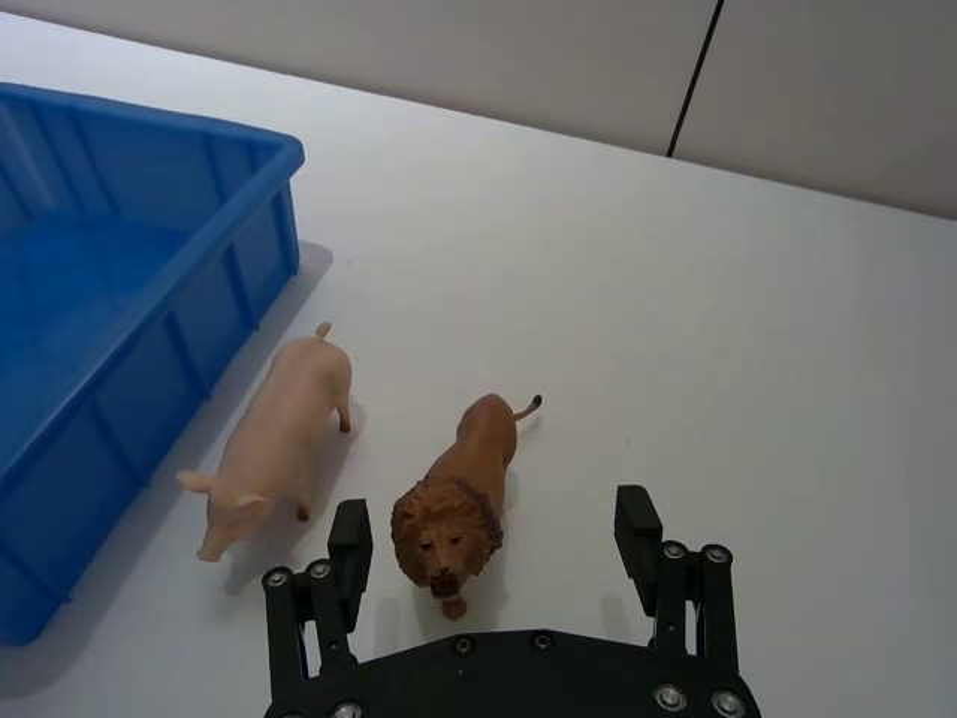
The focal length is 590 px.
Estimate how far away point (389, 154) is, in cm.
43.1
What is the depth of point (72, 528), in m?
0.20
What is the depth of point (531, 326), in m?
0.32
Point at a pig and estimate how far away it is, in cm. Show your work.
Location: (266, 464)
Opposite edges: (198, 553), (348, 365)
Span in the image = √((348 - 198)² + (553 - 365)²) = 241 px
Physical span ≈ 8.5 cm
Depth = focal length × physical span / span in the image = 590 × 8.5 / 241 = 20.8 cm
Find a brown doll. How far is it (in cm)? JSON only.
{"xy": [446, 530], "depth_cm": 17.7}
